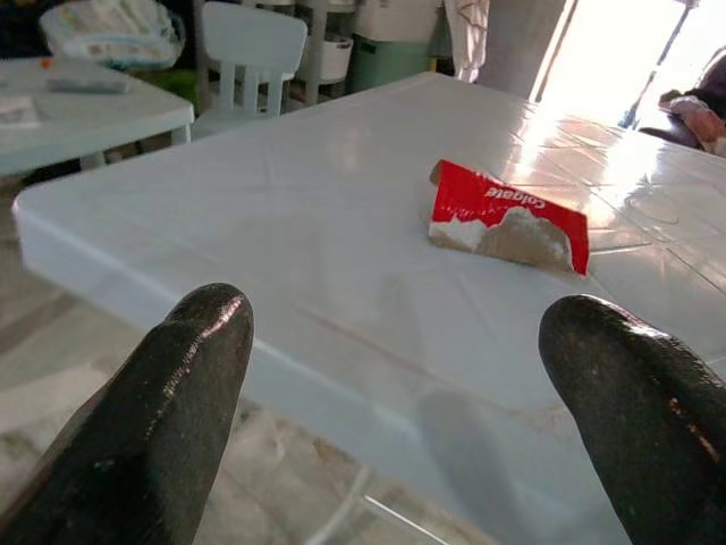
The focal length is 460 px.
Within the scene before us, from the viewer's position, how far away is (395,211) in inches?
13.43

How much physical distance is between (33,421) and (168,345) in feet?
3.549

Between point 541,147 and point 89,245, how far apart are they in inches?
20.68

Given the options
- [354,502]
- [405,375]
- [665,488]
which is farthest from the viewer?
[354,502]

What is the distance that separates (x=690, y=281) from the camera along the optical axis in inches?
13.47

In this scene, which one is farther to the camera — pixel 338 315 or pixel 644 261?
pixel 644 261

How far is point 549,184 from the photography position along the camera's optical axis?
0.470 metres

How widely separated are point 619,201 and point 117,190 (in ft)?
1.489

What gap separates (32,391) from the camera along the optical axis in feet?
3.126

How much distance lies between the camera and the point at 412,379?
8.24 inches

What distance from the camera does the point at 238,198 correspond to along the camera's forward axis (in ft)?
1.037

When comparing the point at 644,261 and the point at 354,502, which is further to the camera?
the point at 354,502

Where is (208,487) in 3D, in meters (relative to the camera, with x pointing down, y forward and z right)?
(0.038, 0.079, -0.027)

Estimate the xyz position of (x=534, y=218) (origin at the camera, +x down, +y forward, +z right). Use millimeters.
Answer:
(-33, 307, 114)

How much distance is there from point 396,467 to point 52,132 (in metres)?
1.056

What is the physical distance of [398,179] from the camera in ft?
1.284

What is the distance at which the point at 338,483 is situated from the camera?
925mm

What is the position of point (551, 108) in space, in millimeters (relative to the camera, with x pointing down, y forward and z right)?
(-277, 800, 326)

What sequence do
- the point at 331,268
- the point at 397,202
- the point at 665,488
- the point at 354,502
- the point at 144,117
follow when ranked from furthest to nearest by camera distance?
the point at 144,117, the point at 354,502, the point at 397,202, the point at 331,268, the point at 665,488

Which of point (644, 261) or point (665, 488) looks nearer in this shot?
point (665, 488)

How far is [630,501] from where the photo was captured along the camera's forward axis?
7.4 cm

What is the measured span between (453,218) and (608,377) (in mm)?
237

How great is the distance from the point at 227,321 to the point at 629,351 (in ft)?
0.234
